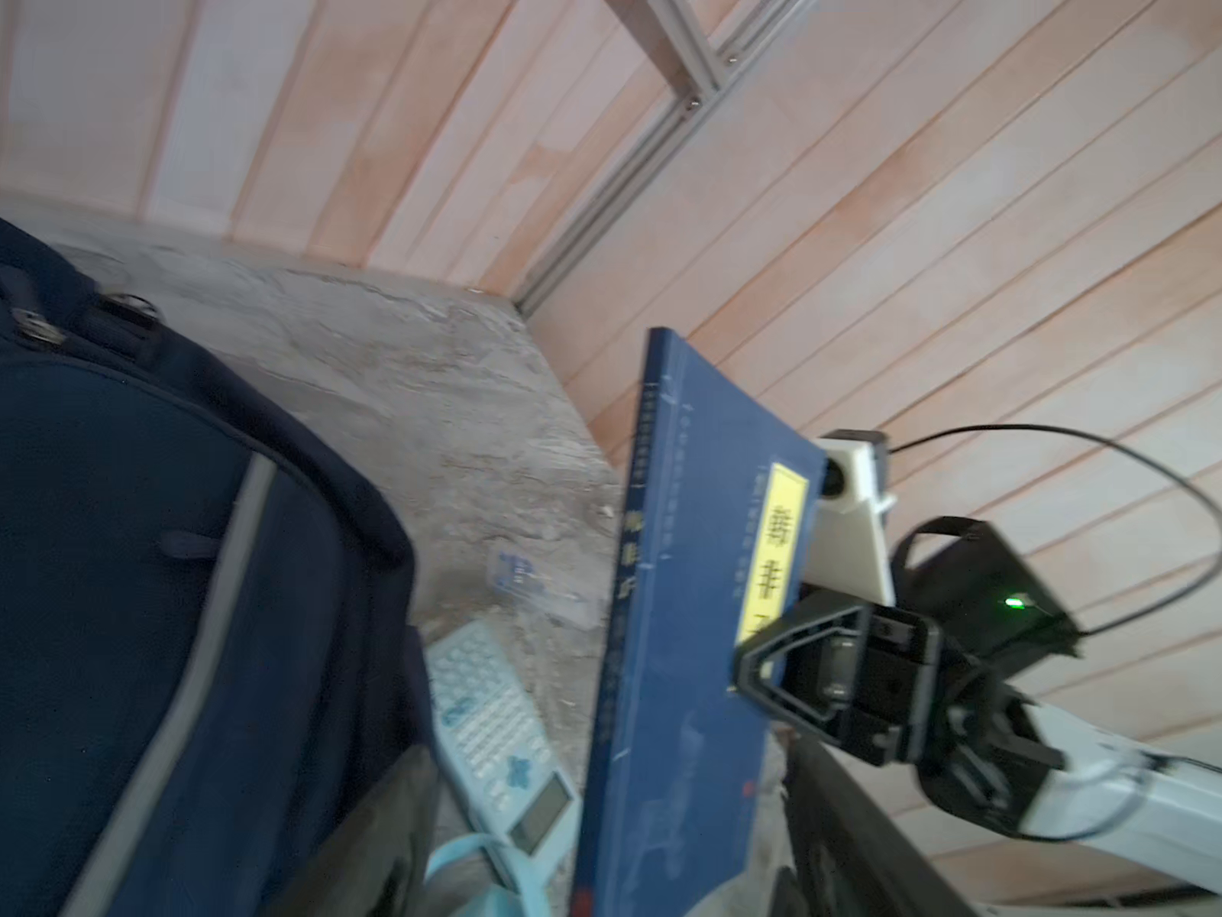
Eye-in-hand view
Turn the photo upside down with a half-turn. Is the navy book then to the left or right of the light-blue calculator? left
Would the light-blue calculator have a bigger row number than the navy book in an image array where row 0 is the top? yes
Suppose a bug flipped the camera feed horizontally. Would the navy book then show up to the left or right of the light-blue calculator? left
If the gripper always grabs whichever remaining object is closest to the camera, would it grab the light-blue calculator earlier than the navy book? no
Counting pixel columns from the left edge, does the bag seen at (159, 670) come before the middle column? yes
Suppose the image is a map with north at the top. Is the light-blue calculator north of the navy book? no
